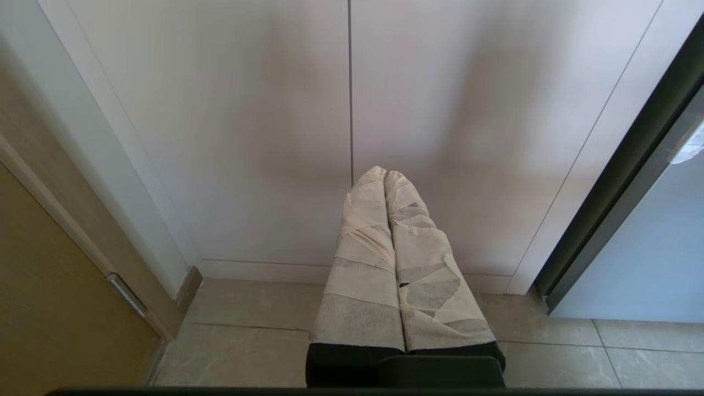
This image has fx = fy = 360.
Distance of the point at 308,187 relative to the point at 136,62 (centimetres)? ~40.5 centimetres.
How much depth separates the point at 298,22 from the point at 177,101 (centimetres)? ~11.0 centimetres.
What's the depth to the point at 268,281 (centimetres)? ~112.5 centimetres.
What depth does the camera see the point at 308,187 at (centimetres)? ~84.2 centimetres.
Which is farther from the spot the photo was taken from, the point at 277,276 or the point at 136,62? The point at 277,276.
